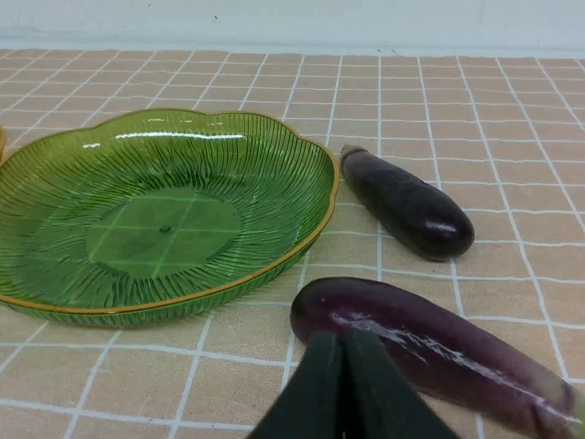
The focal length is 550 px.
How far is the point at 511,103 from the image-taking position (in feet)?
1.874

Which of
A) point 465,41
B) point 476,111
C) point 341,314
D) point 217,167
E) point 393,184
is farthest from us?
point 465,41

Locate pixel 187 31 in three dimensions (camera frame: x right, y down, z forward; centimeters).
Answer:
(-13.7, -24.8, 74.7)

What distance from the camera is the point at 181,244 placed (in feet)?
1.275

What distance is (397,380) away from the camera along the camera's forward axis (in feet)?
0.300

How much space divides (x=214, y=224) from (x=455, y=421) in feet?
0.721

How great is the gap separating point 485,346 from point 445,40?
1.779 feet

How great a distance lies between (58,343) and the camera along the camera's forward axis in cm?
31.2

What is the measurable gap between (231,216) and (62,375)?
165mm

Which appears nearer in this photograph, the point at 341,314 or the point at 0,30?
the point at 341,314

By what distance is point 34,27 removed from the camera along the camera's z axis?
77.1cm

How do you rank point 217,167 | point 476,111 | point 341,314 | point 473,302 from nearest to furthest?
point 341,314
point 473,302
point 217,167
point 476,111

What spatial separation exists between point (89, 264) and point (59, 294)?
3.2 centimetres

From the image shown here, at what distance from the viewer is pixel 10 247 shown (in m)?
0.383

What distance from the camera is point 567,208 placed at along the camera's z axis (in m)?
0.403

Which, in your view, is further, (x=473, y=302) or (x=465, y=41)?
(x=465, y=41)

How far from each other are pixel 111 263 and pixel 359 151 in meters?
0.202

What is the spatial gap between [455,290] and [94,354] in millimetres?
211

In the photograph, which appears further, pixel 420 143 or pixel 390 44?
pixel 390 44

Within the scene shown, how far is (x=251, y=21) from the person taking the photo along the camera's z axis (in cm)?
72.7

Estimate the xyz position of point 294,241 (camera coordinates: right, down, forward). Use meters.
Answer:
(0.001, 0.015, 0.366)

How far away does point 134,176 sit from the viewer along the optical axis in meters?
0.462

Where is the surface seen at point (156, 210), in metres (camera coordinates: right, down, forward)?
(-0.103, -0.007, 0.426)
